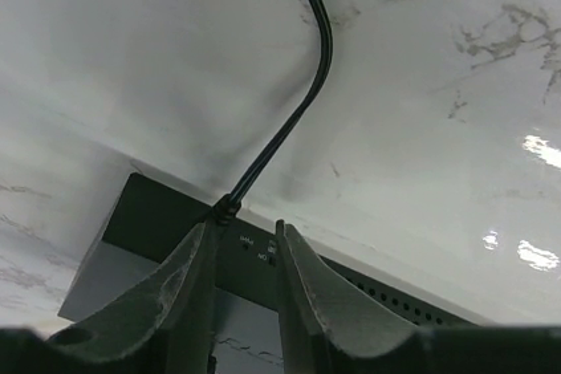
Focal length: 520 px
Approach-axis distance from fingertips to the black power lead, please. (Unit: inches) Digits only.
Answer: 0.5
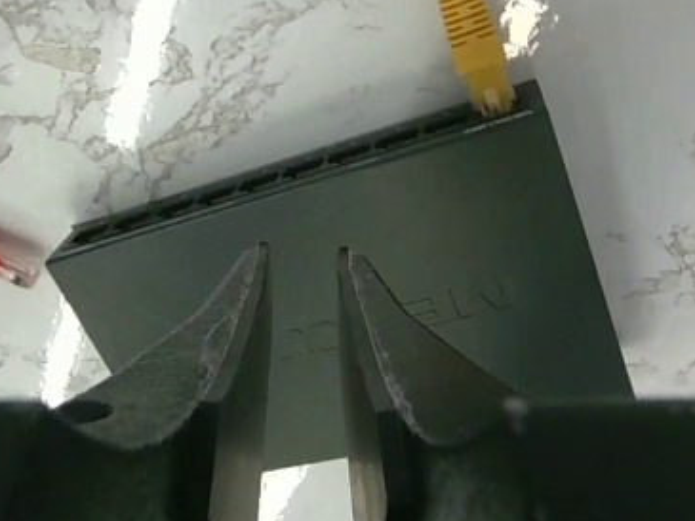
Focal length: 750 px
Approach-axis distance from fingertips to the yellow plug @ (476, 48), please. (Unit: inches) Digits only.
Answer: 2.7
